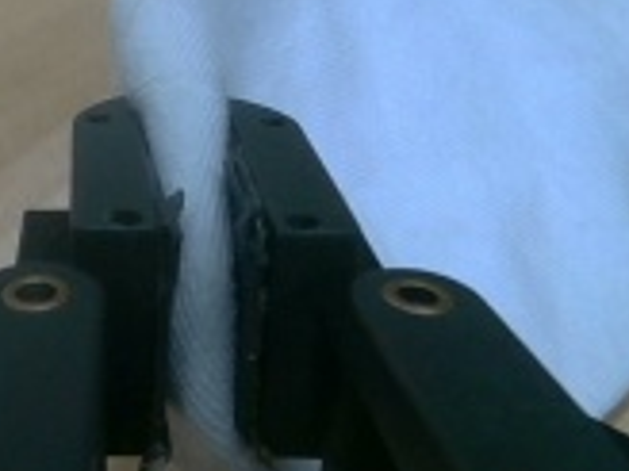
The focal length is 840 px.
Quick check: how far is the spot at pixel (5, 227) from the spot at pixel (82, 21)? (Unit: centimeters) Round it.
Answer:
Approx. 5 cm
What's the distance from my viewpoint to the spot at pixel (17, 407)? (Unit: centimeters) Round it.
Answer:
Approx. 6 cm
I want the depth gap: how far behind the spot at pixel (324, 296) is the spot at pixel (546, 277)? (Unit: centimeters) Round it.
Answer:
Approx. 7 cm
